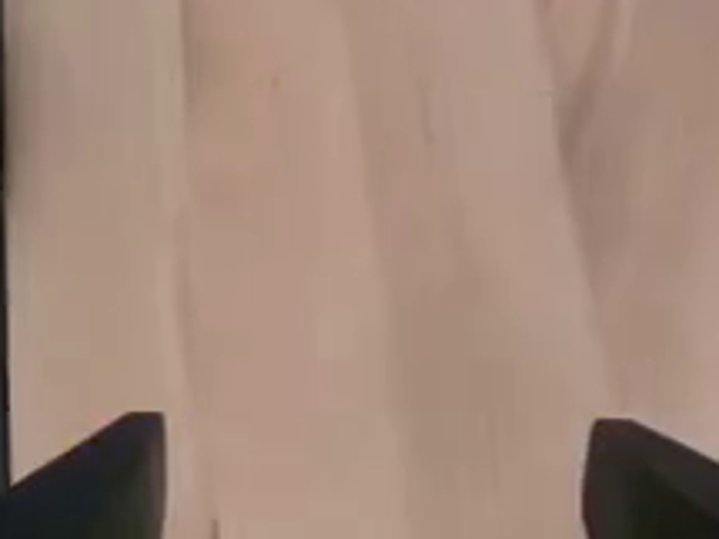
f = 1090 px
The estimated depth of point <570, 272> from the camera is 25.1 centimetres.
Point <91, 48> appears at a camera distance of 30.7 centimetres.
Measured from the camera, point <259, 118> is 28.5 centimetres away.
